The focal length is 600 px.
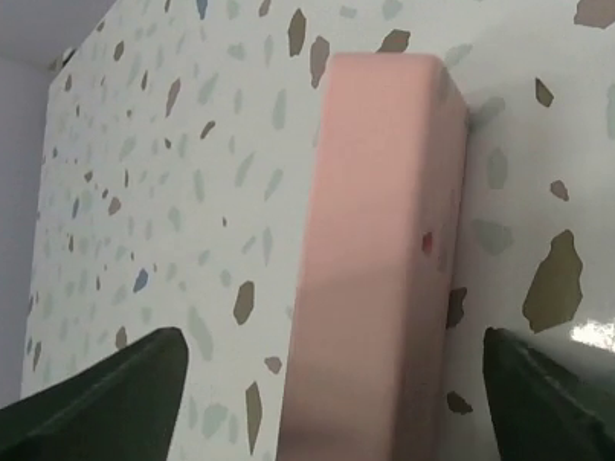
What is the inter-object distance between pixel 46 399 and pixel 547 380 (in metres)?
0.09

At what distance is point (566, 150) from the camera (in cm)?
14.1

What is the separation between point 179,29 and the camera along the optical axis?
345 mm

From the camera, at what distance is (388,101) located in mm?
137

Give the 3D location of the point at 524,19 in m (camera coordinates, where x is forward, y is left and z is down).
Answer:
(0.157, -0.059, -0.057)

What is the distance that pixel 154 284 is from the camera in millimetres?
323

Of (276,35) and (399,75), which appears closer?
(399,75)

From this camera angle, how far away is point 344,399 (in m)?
0.13

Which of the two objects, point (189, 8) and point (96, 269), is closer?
point (189, 8)

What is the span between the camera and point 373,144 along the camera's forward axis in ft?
0.45

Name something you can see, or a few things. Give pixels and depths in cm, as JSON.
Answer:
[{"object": "pink plug", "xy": [373, 299], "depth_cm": 13.1}]

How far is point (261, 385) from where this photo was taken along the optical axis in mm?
231

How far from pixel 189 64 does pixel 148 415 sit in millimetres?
240

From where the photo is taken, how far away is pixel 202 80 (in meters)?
0.31

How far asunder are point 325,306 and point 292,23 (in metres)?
0.15

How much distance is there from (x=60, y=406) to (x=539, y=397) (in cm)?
7.9

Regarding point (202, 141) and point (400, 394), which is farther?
point (202, 141)

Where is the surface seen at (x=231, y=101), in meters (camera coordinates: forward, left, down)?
(0.283, 0.035, -0.060)
